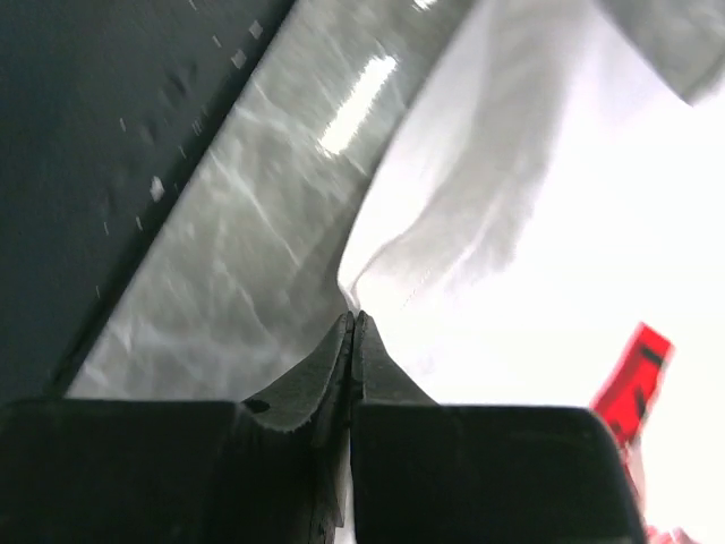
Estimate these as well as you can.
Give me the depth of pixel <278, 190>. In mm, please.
about 168 millimeters
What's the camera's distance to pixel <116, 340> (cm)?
about 16.4 centimeters
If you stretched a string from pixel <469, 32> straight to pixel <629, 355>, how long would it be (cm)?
about 20.0 centimeters
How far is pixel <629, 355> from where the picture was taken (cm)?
about 25.8 centimeters
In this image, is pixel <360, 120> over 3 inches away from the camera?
yes
